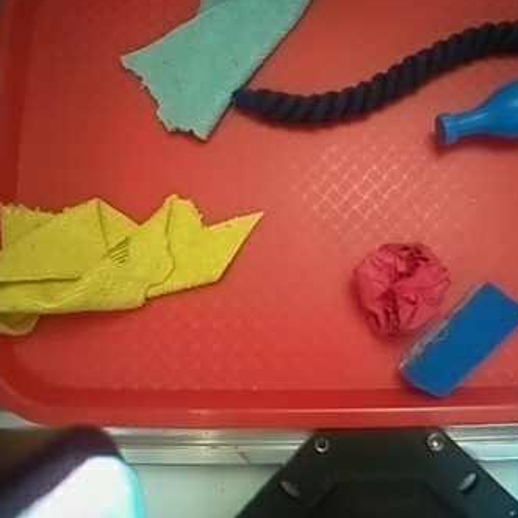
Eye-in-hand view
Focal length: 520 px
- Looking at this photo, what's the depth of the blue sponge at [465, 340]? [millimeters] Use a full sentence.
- The blue sponge at [465, 340] appears at a camera distance of 269 millimeters.
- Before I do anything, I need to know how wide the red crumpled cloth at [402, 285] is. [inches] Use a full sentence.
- In reality, the red crumpled cloth at [402, 285] is 1.9 inches wide.
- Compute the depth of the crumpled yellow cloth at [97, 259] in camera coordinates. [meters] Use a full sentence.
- Along the camera's viewing axis, the crumpled yellow cloth at [97, 259] is 0.274 meters out.
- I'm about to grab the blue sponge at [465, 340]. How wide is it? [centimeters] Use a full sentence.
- The width across the blue sponge at [465, 340] works out to 3.1 centimeters.
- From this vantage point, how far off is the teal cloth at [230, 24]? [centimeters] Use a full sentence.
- The distance from the camera to the teal cloth at [230, 24] is 30.2 centimeters.
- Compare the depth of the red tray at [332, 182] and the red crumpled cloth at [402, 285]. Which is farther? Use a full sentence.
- For the red tray at [332, 182] versus the red crumpled cloth at [402, 285], the deeper object is the red tray.
